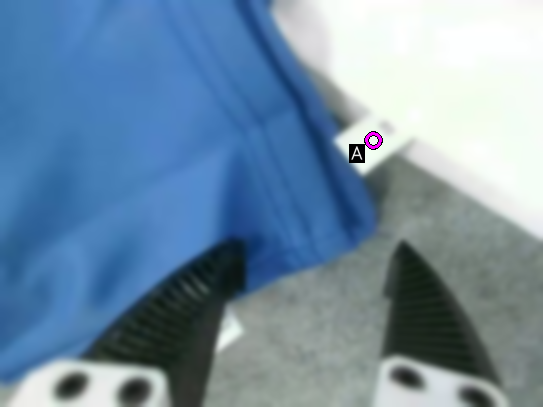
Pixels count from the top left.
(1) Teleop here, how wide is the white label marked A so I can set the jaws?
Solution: 1.8 centimetres
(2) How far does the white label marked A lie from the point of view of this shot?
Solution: 12.3 centimetres
